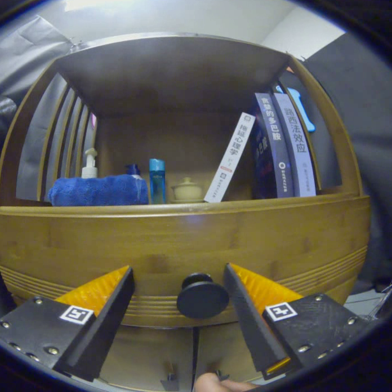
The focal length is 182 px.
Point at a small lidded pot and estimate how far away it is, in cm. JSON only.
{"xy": [187, 190], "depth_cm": 42.7}
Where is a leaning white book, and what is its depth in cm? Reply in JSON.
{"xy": [230, 157], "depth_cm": 36.5}
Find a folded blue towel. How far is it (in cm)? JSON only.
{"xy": [97, 190], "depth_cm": 26.7}
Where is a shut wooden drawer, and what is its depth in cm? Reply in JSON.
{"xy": [176, 242], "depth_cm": 14.9}
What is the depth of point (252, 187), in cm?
53.3
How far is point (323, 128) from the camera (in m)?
0.65
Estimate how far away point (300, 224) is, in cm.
15.3
